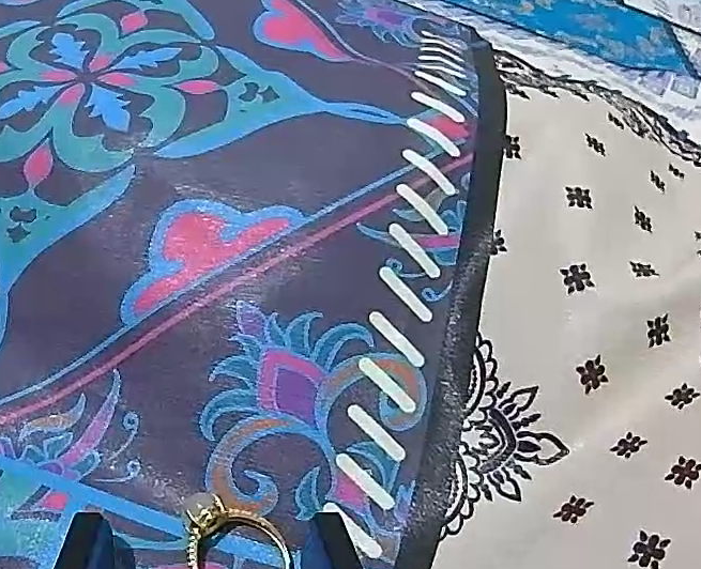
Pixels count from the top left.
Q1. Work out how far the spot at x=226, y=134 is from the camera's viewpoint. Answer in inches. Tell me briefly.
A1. Estimated at 6.0 inches.

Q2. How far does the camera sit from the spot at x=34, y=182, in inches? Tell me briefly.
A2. It's about 5.7 inches away.

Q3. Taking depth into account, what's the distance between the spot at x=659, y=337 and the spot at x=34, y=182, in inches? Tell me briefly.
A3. About 5.8 inches.

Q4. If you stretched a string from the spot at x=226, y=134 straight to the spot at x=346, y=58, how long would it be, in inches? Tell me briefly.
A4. Estimated: 1.9 inches.

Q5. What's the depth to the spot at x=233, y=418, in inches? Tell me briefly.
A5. Estimated at 5.1 inches.

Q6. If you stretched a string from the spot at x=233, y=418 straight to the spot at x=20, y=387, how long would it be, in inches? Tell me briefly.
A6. Somewhere around 1.9 inches.

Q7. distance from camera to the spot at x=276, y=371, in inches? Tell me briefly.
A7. The depth is 5.3 inches.

